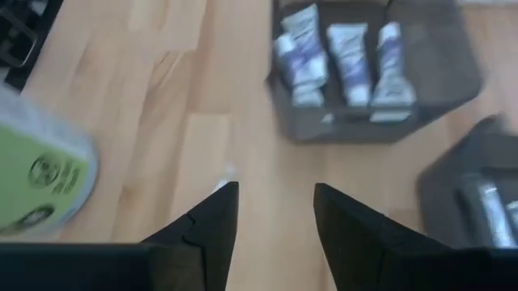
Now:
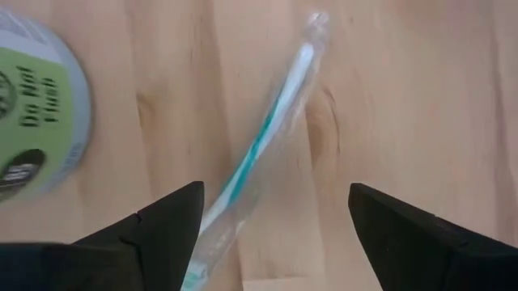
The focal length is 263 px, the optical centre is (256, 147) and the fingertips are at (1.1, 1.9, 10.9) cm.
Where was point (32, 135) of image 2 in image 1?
[54, 197]
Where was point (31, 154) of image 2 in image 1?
[47, 208]
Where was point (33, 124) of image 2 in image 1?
[57, 192]
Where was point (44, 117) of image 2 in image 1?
[64, 189]
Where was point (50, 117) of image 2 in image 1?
[67, 190]
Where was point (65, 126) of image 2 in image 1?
[72, 197]
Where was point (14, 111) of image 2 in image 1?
[52, 183]
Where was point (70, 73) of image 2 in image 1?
[89, 169]
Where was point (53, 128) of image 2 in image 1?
[65, 196]
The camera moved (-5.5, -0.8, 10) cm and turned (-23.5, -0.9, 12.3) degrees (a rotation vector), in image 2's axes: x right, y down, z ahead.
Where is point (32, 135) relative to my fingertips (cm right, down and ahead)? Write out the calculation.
Same point in image 1: (54, 197)
Lens distortion: small
Without the rotation = (54, 197) rotated by (23.5, 0.9, -12.3) degrees = (69, 129)
Parallax in x = 69 - 32 = 37 px
Pixels from centre = 69 - 256 = -187 px
Depth = (focal length * move right - pixels from centre * move ahead) / parallax = (263 * (-5.5) - (-187) * 10) / 37 = (-1446.5 - (-1870)) / 37 = 423.5 / 37 = 11.4 cm
Right of the camera = (x - centre x) * depth / focal length = (32 - 256) * 11.4 / 263 = -9.7 cm
Down from the camera = (y - centre y) * depth / focal length = (135 - 147) * 11.4 / 263 = -0.5 cm
From the fingertips = (right, down, depth) - fingertips = (-9.7, -0.5, 11.4) - (1.1, 1.9, 10.9) = (-10.8, -2.4, 0.5) cm
Between the fingers? no
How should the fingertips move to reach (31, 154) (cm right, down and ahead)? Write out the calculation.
Same point in image 1: (47, 208)
Lens distortion: small
Without the rotation = (47, 208) rotated by (23.5, 0.9, -12.3) degrees = (68, 140)
Parallax in x = 68 - 31 = 37 px
Pixels from centre = 68 - 256 = -188 px
Depth = (focal length * move right - pixels from centre * move ahead) / parallax = (263 * (-5.5) - (-188) * 10) / 37 = (-1446.5 - (-1880)) / 37 = 433.5 / 37 = 11.7 cm
Right of the camera = (x - centre x) * depth / focal length = (31 - 256) * 11.7 / 263 = -10.0 cm
Down from the camera = (y - centre y) * depth / focal length = (154 - 147) * 11.7 / 263 = 0.3 cm
From the fingertips = (right, down, depth) - fingertips = (-10.0, 0.3, 11.7) - (1.1, 1.9, 10.9) = (-11.1, -1.6, 0.8) cm
Between the fingers? no
